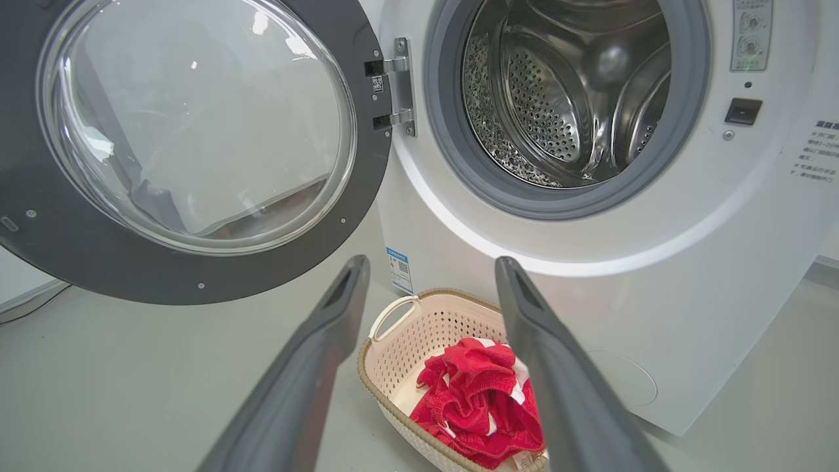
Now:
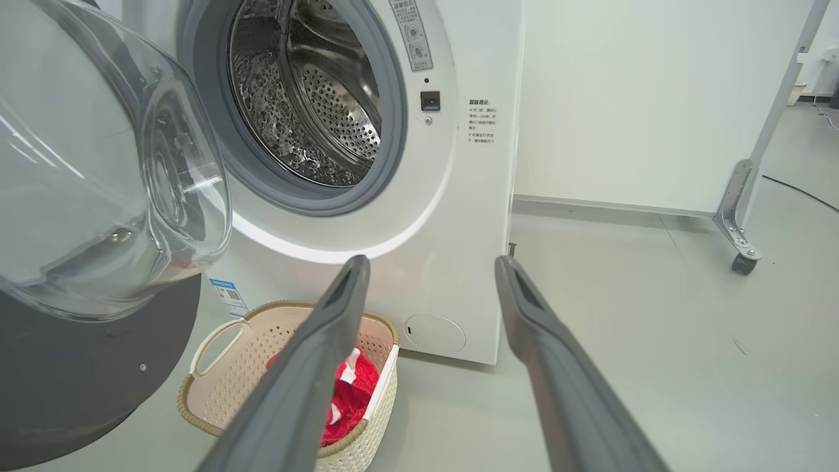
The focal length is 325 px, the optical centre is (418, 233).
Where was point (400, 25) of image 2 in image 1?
[735, 11]
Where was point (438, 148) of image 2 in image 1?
[727, 171]
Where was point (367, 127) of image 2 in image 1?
[566, 121]
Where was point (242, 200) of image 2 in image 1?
[439, 178]
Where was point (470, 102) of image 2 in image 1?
[818, 124]
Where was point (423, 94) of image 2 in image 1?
[736, 101]
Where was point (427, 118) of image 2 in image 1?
[728, 132]
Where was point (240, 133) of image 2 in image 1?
[458, 115]
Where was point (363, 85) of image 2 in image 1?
[579, 75]
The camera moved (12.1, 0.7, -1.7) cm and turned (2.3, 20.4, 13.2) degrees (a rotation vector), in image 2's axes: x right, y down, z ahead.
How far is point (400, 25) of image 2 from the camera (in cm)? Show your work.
Match in image 1: (735, 11)
Lens distortion: too large to triangulate
Estimated depth ≈ 31.6 cm
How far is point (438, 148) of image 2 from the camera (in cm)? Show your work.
Match in image 1: (727, 171)
Lens distortion: too large to triangulate
Estimated depth ≈ 37.6 cm
